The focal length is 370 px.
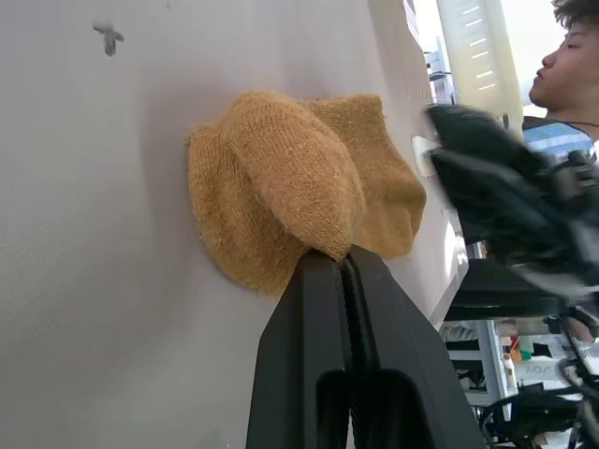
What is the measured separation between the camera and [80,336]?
8.1 cm

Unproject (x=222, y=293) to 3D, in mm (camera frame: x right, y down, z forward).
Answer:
(-25, 21, 118)

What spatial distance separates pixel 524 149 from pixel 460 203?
4.5 centimetres

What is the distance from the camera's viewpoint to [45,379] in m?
0.074

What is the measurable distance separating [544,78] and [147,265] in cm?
103.8

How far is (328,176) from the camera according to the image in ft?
0.298

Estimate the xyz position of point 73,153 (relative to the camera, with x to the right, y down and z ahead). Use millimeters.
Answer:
(-54, -18, 87)

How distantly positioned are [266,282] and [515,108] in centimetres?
30.6

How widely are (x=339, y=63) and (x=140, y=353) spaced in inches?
8.85

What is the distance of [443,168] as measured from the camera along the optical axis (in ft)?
0.571

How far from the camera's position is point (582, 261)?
0.559ft

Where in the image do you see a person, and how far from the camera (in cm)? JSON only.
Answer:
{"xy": [572, 56], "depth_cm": 81.5}

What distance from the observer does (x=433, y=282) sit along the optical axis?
361 millimetres

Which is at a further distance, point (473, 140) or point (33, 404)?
point (473, 140)

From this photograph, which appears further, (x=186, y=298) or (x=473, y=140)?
(x=473, y=140)

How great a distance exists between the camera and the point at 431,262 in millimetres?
369

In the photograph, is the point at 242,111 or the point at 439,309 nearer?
the point at 242,111

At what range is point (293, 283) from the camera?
7.6 centimetres
